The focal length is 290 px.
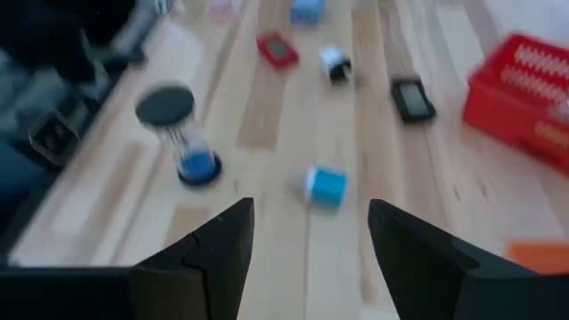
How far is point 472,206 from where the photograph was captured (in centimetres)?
26.8

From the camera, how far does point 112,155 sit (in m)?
0.33

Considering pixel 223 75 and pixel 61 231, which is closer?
pixel 61 231

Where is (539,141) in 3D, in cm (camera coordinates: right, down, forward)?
(24.4, -1.8, 27.4)

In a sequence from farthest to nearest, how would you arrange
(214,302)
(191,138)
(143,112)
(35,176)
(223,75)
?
(223,75) → (35,176) → (191,138) → (143,112) → (214,302)

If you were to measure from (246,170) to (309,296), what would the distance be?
13.8 cm

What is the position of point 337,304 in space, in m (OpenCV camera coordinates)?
(0.042, 0.114, 0.228)

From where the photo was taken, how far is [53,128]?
0.30 metres

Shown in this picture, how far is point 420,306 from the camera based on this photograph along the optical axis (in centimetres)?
7.3

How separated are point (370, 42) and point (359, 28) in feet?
0.13

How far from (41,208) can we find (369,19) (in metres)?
0.50

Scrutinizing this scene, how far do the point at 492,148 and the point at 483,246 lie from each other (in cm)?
11.4

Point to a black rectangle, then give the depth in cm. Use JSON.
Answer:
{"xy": [412, 98], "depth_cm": 33.4}

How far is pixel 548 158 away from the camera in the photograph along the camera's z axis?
278 millimetres

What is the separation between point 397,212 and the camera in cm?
9.1

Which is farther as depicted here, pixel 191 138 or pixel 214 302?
pixel 191 138

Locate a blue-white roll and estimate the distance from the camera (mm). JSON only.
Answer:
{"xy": [326, 186], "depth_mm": 257}

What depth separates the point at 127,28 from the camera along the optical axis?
484mm

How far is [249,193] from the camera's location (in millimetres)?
290
